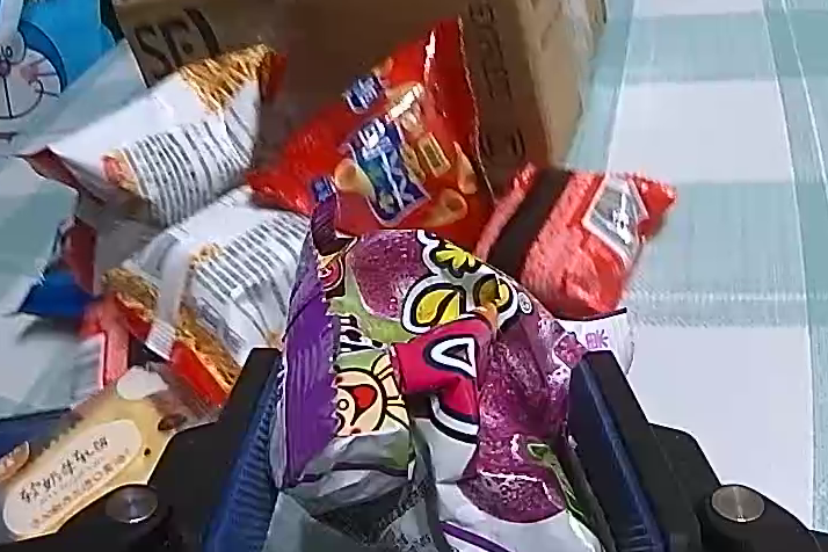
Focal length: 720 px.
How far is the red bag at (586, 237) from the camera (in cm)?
24.2
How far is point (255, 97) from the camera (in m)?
0.248
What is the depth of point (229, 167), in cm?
23.7
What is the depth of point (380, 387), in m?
0.113
